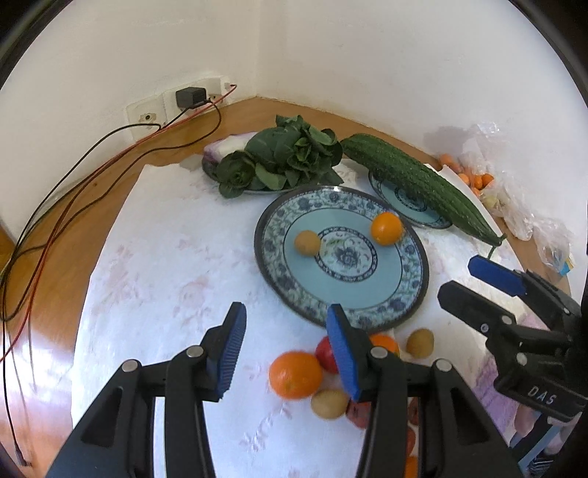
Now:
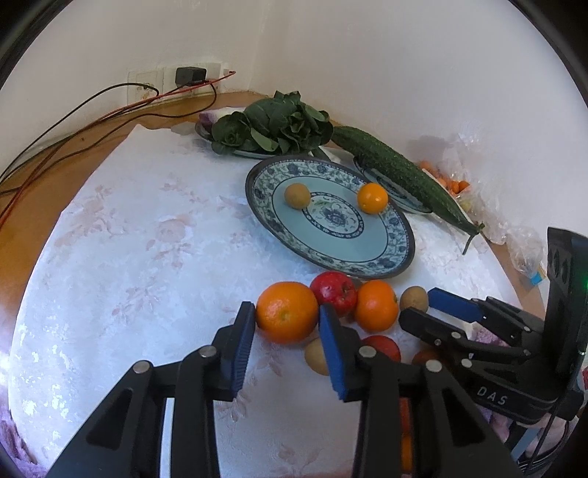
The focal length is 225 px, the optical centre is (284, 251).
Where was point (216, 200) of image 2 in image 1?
[230, 255]
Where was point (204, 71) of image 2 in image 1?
[204, 91]
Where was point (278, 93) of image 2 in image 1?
[279, 117]
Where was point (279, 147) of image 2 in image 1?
[287, 181]
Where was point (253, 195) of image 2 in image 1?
[263, 251]
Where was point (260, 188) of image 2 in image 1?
[270, 238]
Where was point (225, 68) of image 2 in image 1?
[225, 82]
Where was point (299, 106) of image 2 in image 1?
[303, 131]
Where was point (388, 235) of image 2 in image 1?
[403, 267]
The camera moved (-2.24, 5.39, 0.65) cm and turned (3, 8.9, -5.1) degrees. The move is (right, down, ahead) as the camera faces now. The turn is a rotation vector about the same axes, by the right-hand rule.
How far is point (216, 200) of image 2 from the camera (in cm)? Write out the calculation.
Match in image 1: (230, 255)
Lens distortion: small
Without the rotation = (230, 255) rotated by (-3, -8.9, 5.1) degrees = (190, 261)
Shift in y = 261 - 200 = 61 px
Pixels from centre = 261 - 251 = 10 px
Depth = (focal length * move down - pixels from centre * move ahead) / shift = (225 * 5.39 - 10 * 0.65) / 61 = (1212.75 - 6.5) / 61 = 1206.25 / 61 = 19.8 cm
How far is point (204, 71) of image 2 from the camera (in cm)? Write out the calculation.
Match in image 1: (204, 91)
Lens distortion: too large to triangulate
Depth by eye: about 34.3 cm
